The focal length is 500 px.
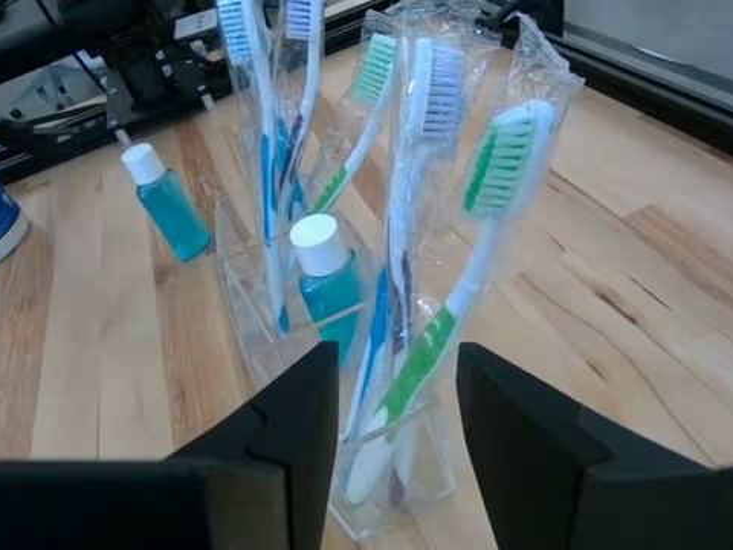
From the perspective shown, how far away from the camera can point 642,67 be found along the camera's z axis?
413 millimetres

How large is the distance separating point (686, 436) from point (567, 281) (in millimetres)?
104

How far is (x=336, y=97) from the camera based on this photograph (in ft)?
1.746

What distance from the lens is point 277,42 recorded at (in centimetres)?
22.5

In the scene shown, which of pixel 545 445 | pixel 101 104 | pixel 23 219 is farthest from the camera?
pixel 101 104

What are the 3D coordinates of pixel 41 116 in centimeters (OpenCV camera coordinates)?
(-42.7, -20.8, 63.1)

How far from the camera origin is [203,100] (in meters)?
0.575

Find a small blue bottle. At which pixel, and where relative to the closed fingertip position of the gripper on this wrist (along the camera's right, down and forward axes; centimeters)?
[318,263], offset (-2.9, -2.4, 11.9)

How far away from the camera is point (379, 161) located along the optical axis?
428 millimetres

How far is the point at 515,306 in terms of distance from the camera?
295 millimetres

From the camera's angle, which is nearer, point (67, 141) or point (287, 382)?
point (287, 382)

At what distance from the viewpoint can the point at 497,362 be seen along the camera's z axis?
9.4cm

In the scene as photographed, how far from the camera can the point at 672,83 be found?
38.8 centimetres

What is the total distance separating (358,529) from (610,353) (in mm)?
156

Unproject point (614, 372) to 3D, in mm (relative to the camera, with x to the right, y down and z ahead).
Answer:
(126, 49, 254)

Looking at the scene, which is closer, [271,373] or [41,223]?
[271,373]

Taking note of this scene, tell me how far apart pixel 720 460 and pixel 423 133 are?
0.635 feet

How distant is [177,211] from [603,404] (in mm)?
306
